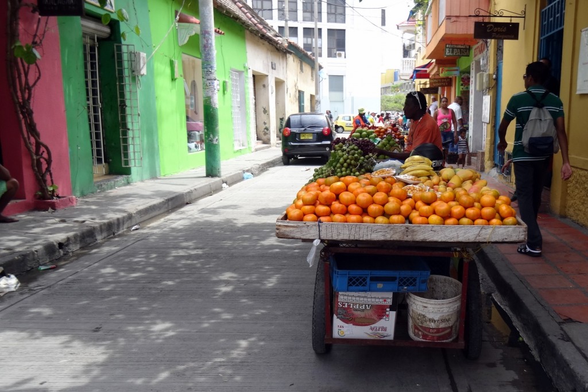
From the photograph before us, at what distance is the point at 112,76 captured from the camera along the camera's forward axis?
1063 cm

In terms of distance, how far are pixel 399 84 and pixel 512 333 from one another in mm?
64004

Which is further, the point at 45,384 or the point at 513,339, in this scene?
the point at 513,339

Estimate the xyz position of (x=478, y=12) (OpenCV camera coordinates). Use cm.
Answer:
(421, -419, 1218)

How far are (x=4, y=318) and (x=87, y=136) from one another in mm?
5741

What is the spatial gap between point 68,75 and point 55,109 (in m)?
0.78

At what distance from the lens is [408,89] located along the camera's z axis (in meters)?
61.6

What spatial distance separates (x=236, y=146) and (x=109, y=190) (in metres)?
9.04

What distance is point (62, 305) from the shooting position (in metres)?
4.46

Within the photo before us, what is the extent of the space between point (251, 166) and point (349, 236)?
12120mm

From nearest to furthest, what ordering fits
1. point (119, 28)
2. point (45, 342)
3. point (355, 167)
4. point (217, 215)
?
1. point (45, 342)
2. point (355, 167)
3. point (217, 215)
4. point (119, 28)

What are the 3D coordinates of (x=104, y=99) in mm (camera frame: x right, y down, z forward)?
(-3810, -1954, 10766)

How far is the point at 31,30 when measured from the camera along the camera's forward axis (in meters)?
7.84

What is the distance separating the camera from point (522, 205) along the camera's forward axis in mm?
5066

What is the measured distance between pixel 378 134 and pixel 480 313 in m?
4.72

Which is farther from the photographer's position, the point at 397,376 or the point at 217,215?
the point at 217,215

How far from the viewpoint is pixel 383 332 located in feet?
10.4

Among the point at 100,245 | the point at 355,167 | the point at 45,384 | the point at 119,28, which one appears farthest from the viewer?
the point at 119,28

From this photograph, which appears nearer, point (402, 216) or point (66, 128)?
point (402, 216)

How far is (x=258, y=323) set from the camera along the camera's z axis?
401cm

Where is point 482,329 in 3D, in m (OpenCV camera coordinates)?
(1.24, 0.88, 3.51)

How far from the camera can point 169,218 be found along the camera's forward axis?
329 inches

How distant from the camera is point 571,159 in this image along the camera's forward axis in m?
6.59
